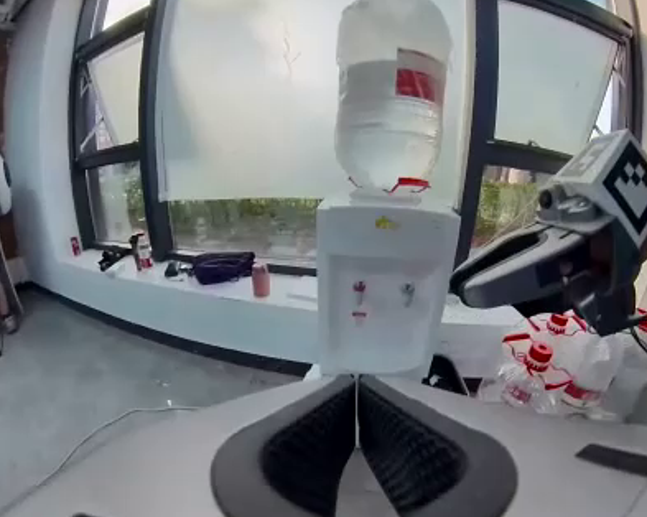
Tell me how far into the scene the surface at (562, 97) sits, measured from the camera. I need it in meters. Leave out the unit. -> 0.73
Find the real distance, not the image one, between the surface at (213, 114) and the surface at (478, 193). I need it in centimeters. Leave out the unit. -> 136
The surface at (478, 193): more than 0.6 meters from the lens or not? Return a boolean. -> true
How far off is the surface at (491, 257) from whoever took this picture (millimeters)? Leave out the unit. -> 208
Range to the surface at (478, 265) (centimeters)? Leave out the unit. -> 21
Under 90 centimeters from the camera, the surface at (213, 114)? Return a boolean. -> false
